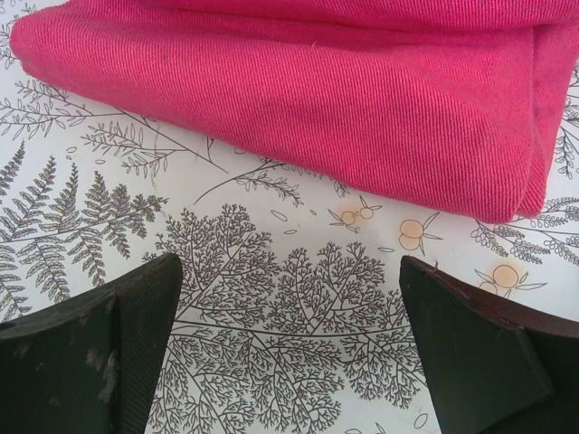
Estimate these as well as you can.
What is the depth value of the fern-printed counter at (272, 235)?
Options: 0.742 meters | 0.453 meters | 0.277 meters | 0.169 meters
0.169 meters
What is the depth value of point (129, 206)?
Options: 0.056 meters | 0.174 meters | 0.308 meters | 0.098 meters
0.174 meters
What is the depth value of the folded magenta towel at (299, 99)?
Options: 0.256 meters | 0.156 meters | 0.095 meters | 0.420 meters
0.156 meters
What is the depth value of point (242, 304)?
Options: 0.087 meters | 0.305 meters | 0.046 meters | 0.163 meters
0.163 meters
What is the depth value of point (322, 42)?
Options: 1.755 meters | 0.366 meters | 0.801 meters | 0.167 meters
0.167 meters
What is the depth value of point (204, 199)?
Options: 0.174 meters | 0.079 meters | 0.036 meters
0.174 meters
